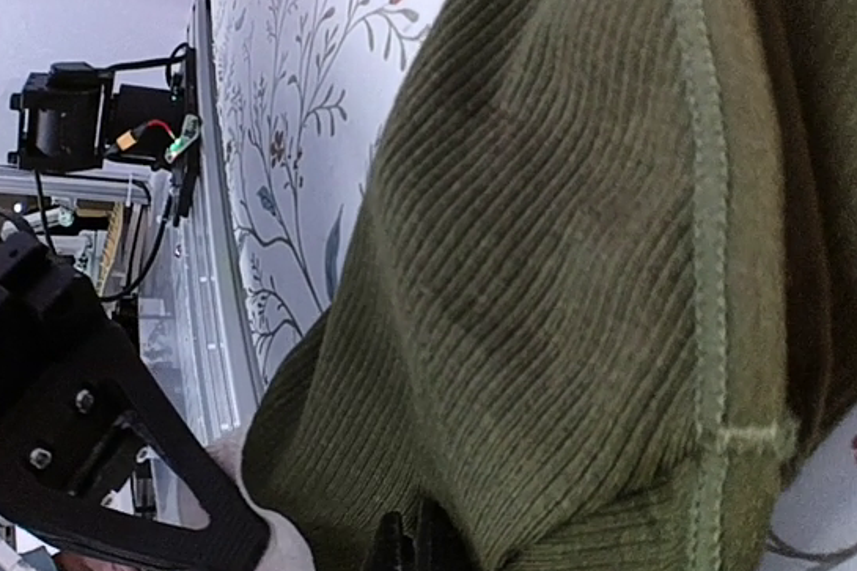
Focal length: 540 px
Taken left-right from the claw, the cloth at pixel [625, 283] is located 22 mm to the right.
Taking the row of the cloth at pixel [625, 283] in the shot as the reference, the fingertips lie below it.
